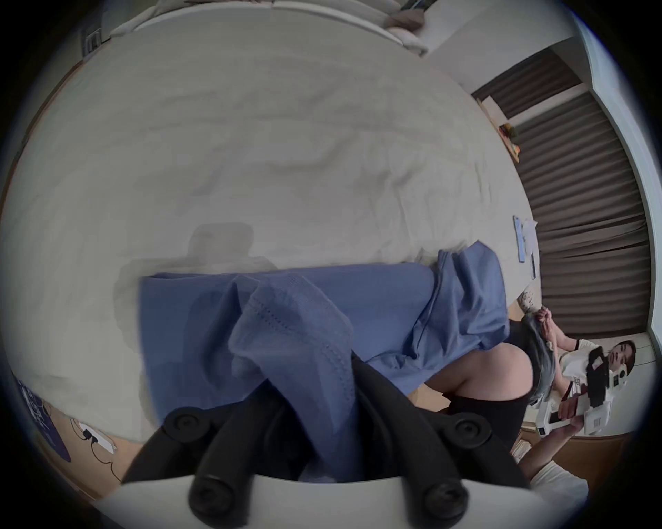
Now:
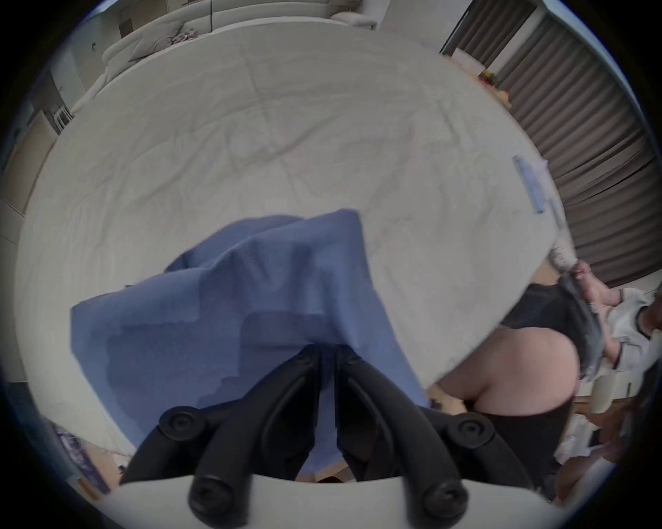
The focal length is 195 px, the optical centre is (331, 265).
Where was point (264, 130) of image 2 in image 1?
[385, 158]
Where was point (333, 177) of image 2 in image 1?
[425, 218]
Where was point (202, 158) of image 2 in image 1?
[337, 160]
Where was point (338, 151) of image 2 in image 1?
[427, 197]
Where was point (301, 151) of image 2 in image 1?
[408, 190]
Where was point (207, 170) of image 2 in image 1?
[344, 175]
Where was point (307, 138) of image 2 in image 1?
[411, 179]
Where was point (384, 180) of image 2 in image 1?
[447, 228]
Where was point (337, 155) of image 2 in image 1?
[427, 201]
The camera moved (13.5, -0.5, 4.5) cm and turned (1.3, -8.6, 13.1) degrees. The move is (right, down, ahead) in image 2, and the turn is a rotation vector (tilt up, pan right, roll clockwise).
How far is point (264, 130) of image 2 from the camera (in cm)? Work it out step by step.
Match in image 1: (385, 158)
Lens distortion: too large to triangulate
Depth by eye ≈ 16.3 cm
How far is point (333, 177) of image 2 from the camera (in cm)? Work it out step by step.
Match in image 1: (425, 218)
Lens distortion: too large to triangulate
Depth by eye ≈ 16.7 cm
